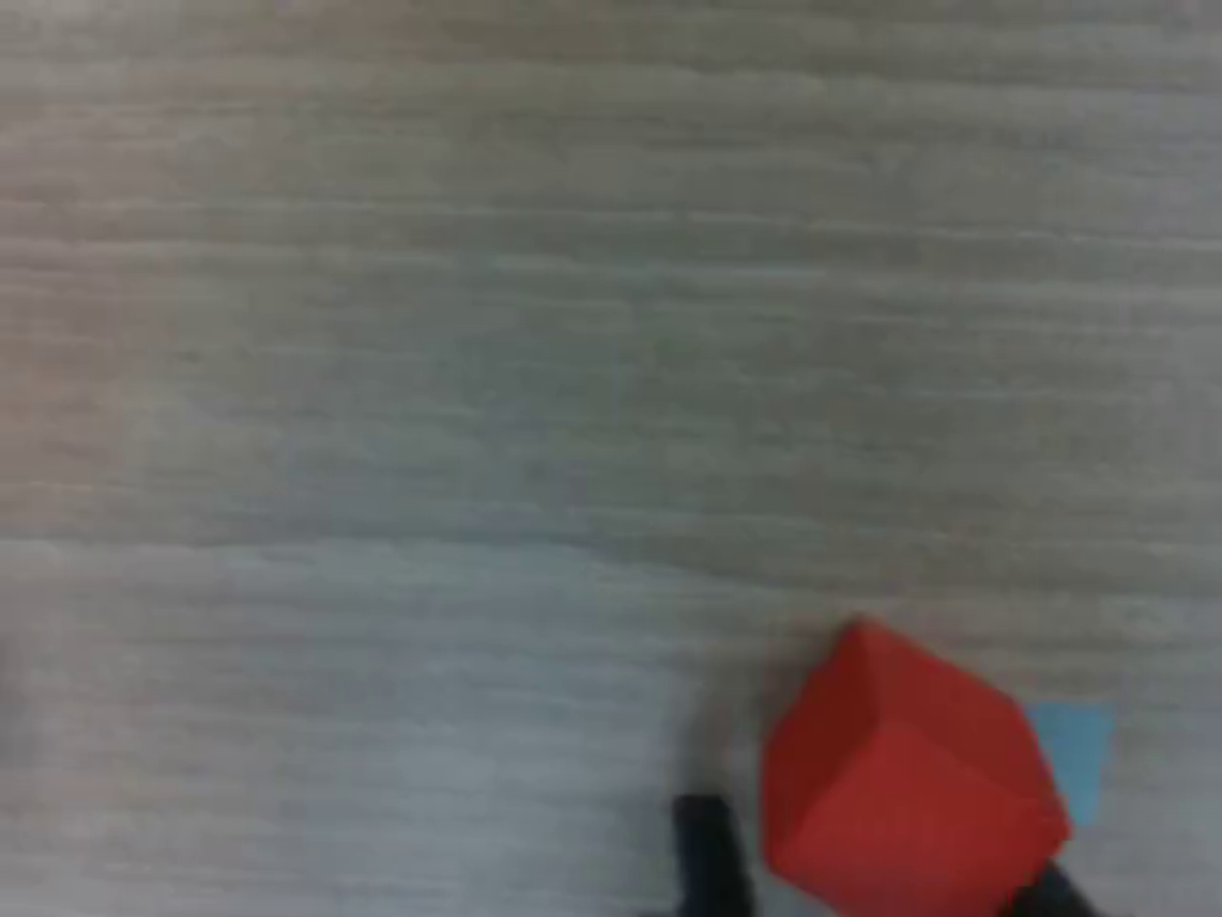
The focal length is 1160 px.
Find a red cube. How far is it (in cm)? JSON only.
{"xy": [913, 803], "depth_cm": 13.0}
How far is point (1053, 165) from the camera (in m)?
0.129
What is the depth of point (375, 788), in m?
0.170
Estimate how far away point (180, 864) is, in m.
0.180
